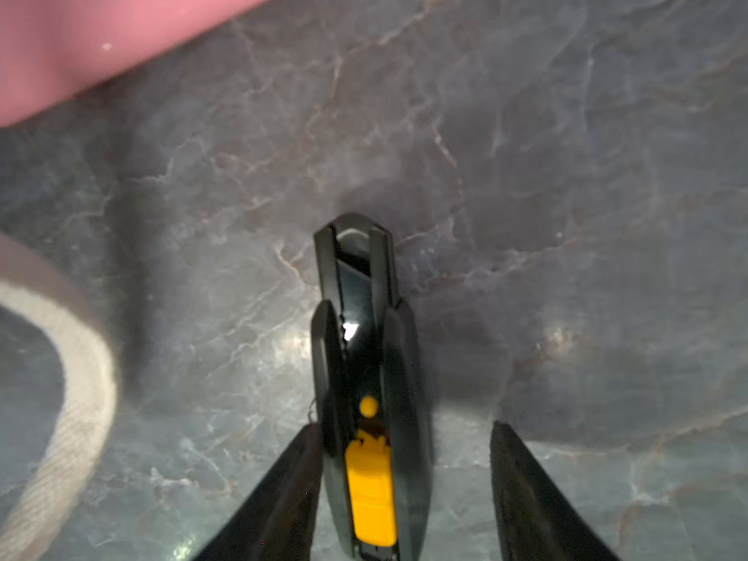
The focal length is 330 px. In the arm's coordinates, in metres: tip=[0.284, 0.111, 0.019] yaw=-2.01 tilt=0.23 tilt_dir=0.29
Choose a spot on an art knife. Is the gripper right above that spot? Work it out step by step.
Art knife: pixel (368, 360)
Where the gripper would land: (405, 447)
Offset right in the picture: about -0.011 m
Offset up in the picture: about 0.026 m
Picture right, in the arm's axes = (cos(yaw), sin(yaw)) = (cos(-2.01), sin(-2.01)) = (-0.425, -0.905)
Picture up, in the arm's axes = (-sin(yaw), cos(yaw)) = (0.905, -0.425)
Move = offset right * picture right + offset up * picture up = -0.011 * (-0.425, -0.905) + 0.026 * (0.905, -0.425) = (0.028, -0.001) m
New position = tip + move = (0.284, 0.111) + (0.028, -0.001) = (0.312, 0.110) m
Distance to move = sqrt(0.028^2 + (-0.001)^2) = 0.028 m
Lined up (within 0.02 m)? 0.028 >= 0.02, so no
